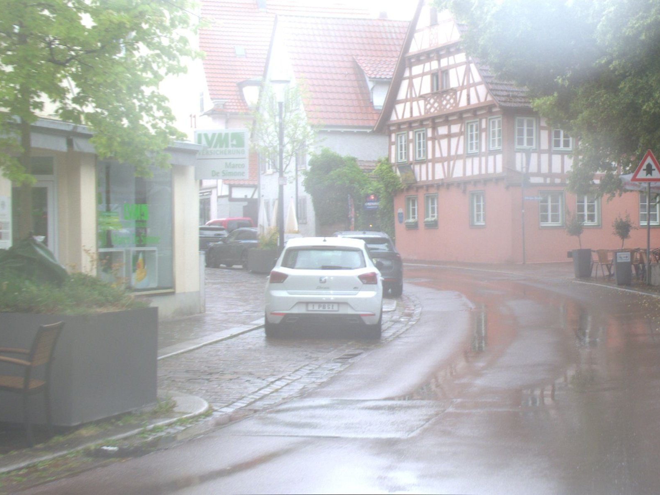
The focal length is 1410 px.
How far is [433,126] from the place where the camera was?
2127 inches

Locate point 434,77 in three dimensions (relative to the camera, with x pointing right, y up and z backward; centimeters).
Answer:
(398, 640, -5364)

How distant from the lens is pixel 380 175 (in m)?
61.1

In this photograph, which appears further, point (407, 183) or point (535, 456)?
point (407, 183)

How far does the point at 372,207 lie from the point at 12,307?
49.2 meters

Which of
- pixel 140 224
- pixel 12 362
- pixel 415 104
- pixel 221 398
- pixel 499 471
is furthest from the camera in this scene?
pixel 415 104

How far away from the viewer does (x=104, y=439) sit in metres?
10.5

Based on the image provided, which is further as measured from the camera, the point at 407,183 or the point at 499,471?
the point at 407,183

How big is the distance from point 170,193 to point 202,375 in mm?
9040

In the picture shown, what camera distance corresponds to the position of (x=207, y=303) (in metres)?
24.6

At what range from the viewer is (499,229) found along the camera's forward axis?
50.0 metres

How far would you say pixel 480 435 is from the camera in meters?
10.5

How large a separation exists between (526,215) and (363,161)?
562 inches

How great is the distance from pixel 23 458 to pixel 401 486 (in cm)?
276

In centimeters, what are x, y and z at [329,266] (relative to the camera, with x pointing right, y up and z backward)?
(-1, -26, -1996)

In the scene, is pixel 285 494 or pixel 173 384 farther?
pixel 173 384

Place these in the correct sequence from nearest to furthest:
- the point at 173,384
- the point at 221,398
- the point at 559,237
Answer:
the point at 221,398, the point at 173,384, the point at 559,237

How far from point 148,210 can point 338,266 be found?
402 cm

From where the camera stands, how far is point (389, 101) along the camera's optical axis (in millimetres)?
65286

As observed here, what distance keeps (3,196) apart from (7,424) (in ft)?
26.6

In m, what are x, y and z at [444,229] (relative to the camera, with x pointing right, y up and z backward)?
(4.36, 0.67, -53.72)

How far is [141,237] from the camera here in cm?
2226

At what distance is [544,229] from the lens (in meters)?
48.9
